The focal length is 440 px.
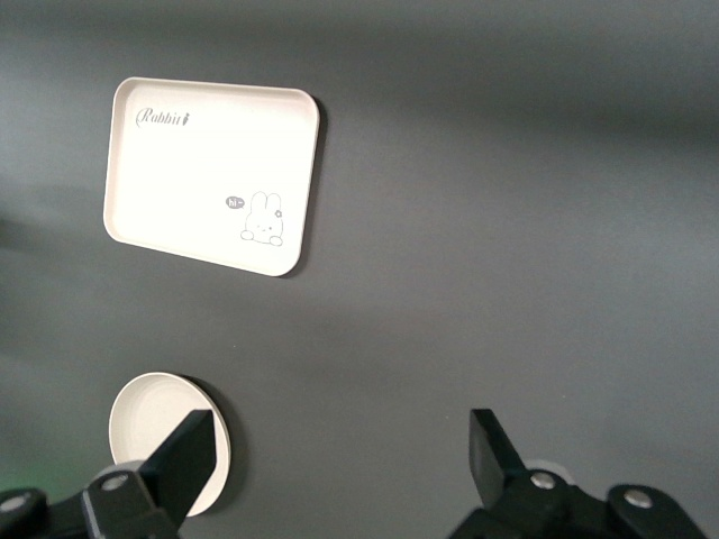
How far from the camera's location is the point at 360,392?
1.699ft

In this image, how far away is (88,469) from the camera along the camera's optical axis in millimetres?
665

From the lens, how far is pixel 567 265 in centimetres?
43.9

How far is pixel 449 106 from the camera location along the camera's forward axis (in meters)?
0.463

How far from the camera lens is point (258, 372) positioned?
1.833 feet

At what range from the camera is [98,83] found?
0.604 meters

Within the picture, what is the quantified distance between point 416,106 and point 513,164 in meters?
0.123

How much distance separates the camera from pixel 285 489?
1.836ft

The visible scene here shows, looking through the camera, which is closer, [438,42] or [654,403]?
[654,403]

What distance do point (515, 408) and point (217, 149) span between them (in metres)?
0.469

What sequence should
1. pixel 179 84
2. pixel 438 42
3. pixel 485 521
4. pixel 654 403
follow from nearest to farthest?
pixel 485 521 → pixel 654 403 → pixel 438 42 → pixel 179 84

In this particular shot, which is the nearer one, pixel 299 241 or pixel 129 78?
pixel 299 241

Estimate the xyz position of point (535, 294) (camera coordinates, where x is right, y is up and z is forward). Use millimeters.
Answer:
(180, -24, 451)

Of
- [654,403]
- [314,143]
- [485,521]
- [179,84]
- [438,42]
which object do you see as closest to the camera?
[485,521]

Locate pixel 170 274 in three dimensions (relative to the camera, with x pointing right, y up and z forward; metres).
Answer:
(-0.262, -0.004, 0.590)

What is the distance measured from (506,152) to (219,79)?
0.363 m

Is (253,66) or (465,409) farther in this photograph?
(253,66)

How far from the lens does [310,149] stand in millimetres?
512

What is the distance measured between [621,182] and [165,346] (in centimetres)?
58.8

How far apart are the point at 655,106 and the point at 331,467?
1.722 feet

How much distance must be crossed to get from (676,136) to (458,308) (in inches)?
10.32

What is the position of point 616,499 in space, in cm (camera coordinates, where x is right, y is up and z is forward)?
(5.7, -5.2, 9.7)

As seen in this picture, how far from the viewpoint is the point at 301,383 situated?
1.775 feet
